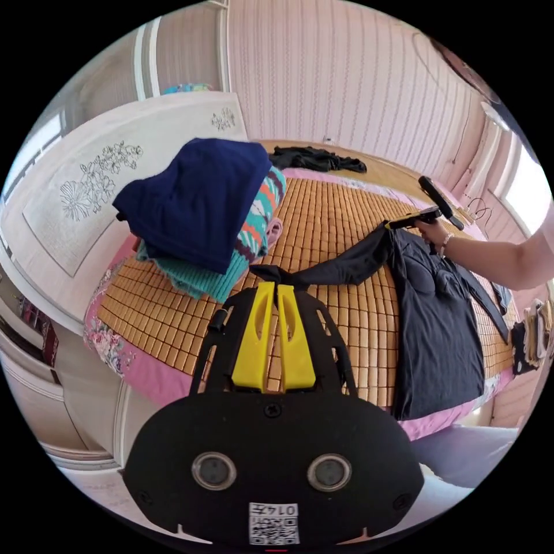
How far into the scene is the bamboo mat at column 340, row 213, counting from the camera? 51.4 cm
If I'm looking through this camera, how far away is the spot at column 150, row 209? 19.2 cm
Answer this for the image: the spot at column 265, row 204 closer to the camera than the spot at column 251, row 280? yes
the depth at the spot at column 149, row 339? 28.7 cm
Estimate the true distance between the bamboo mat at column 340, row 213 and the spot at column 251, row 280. 39.4 cm
